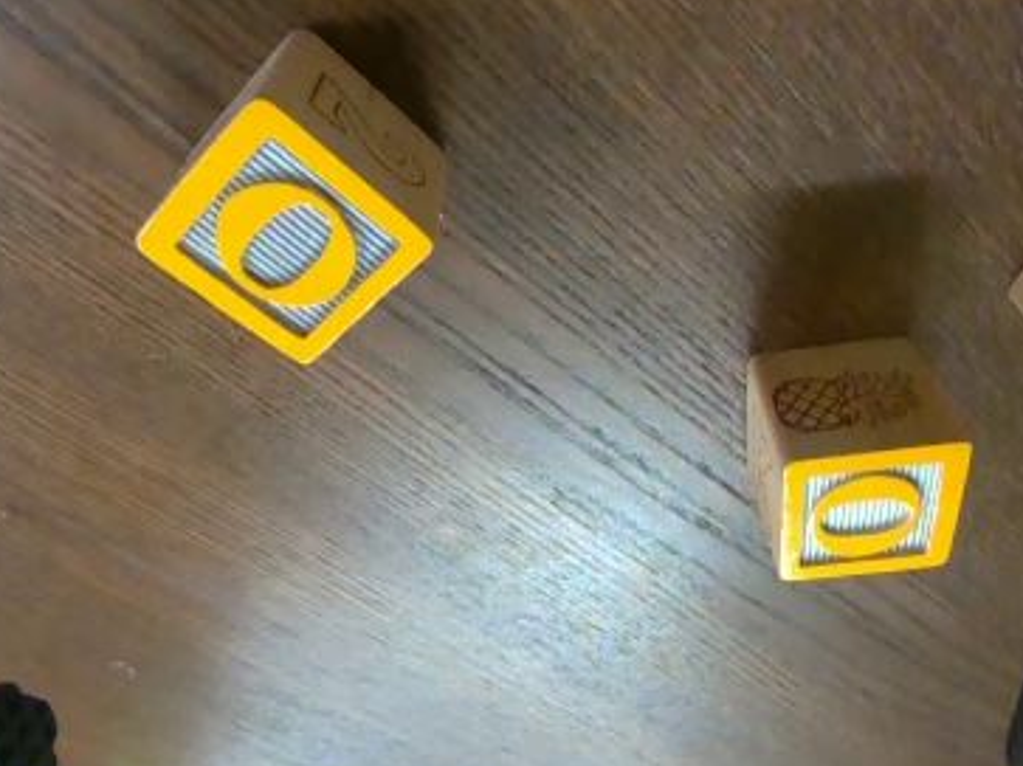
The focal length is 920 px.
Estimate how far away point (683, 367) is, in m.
0.174
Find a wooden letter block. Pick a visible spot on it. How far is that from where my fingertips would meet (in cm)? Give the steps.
Where the fingertips would meet: at (492, 731), depth ~ 9.5 cm
Wooden letter block: at (855, 437), depth ~ 14.9 cm
Forward = object depth - fingertip depth = 14.9 - 9.5 = 5.4 cm
Right of the fingertips ~ 5.9 cm
Down from the fingertips ~ -2.9 cm
Total distance = sqrt(forward**2 + right**2 + down**2) = sqrt(5.4**2 + 5.9**2 + (-2.9)**2) = 8.5 cm
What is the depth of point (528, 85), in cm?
14.1
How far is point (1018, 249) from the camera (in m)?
0.157
